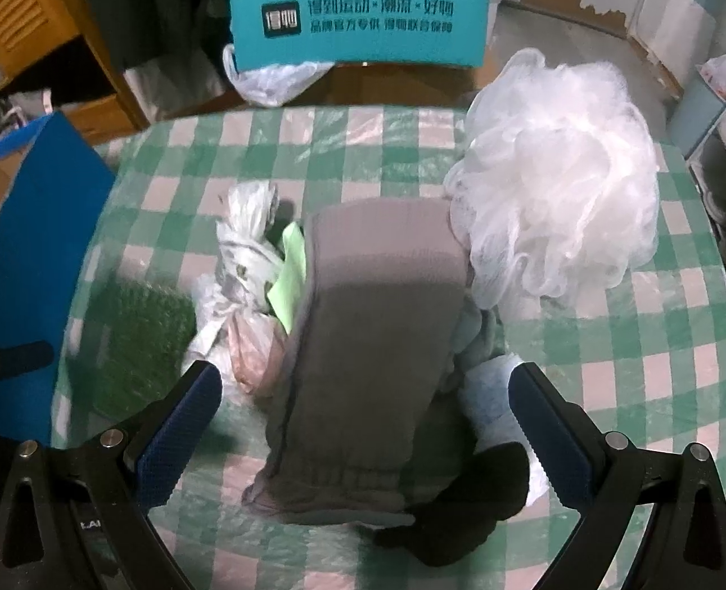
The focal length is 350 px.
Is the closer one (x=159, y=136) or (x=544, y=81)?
(x=544, y=81)

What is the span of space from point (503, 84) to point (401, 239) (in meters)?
0.107

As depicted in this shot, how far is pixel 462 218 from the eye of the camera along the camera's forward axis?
18.9 centimetres

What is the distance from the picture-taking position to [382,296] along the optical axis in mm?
179

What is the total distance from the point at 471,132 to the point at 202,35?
1.688 ft

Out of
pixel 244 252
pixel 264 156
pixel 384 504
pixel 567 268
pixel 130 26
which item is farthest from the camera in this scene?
pixel 130 26

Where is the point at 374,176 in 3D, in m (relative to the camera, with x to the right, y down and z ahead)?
(0.009, -0.092, 0.259)

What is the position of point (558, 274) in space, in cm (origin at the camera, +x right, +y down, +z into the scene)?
(10.5, -0.9, 16.6)

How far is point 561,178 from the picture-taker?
0.134 meters

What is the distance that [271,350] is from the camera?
197 mm

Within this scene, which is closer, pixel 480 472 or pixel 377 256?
pixel 480 472

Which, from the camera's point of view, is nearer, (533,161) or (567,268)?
(533,161)

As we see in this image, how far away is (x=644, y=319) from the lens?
8.18 inches

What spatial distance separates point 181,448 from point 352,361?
0.096 m

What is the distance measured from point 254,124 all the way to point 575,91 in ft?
0.831

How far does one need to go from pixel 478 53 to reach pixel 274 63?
27.9 centimetres

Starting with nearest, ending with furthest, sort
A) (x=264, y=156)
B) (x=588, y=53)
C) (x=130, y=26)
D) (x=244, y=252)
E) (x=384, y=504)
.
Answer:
(x=384, y=504) < (x=244, y=252) < (x=264, y=156) < (x=130, y=26) < (x=588, y=53)

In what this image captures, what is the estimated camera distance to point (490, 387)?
0.563 ft

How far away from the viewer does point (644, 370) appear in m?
0.195

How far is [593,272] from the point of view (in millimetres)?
167

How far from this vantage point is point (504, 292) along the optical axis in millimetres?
178

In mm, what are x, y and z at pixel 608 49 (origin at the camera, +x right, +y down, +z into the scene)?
(1031, -992, 890)

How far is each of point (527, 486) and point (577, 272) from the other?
119 millimetres
